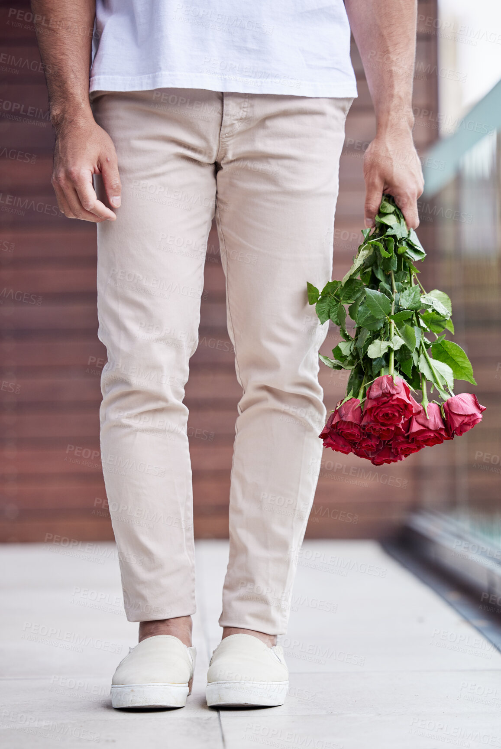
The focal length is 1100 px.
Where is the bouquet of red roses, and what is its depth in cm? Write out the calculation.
Location: (392, 350)
Opposite edges: (383, 195), (404, 456)
Apparent size = sqrt((404 - 383)^2 + (456 - 195)^2) = 262 px
Physical size ≈ 38.7 cm
Depth = focal length * physical size / apparent size = 1100 * 38.7 / 262 = 162.5 cm
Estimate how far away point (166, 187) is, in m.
1.654
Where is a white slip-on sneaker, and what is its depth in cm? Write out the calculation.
Location: (155, 674)
Opposite edges: (111, 699), (195, 650)
Apparent size = sqrt((195 - 111)^2 + (699 - 650)^2) = 97 px
Physical size ≈ 13.9 cm
Depth = focal length * physical size / apparent size = 1100 * 13.9 / 97 = 157.6 cm
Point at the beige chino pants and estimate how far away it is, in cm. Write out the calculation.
Location: (263, 328)
Opposite edges: (222, 96), (222, 624)
Apparent size = 624 - 96 = 528 px
Physical size ≈ 80.6 cm
Depth = focal length * physical size / apparent size = 1100 * 80.6 / 528 = 167.9 cm
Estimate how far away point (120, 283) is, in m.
1.642
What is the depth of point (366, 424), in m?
1.553
